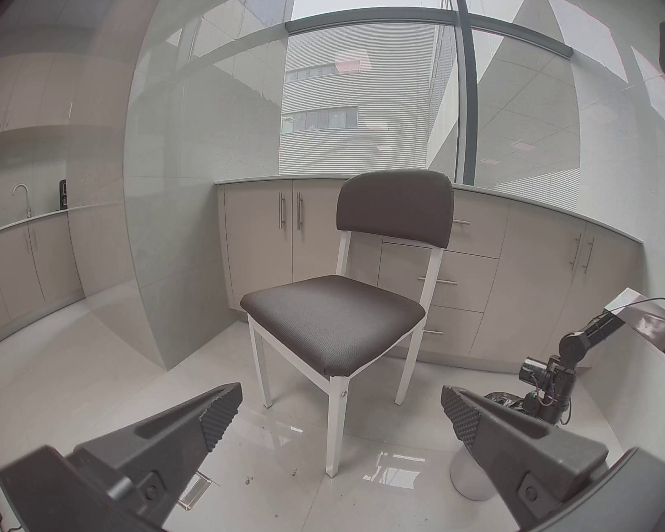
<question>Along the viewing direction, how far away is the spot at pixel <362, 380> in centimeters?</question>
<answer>82.5 centimeters</answer>
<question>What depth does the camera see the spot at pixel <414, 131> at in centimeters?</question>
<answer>111.5 centimeters</answer>
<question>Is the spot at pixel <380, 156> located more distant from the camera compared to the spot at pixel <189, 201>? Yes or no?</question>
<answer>yes</answer>
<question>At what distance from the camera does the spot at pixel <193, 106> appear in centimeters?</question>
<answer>69.9 centimeters</answer>
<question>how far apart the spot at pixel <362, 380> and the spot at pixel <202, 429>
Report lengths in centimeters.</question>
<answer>89.4 centimeters</answer>
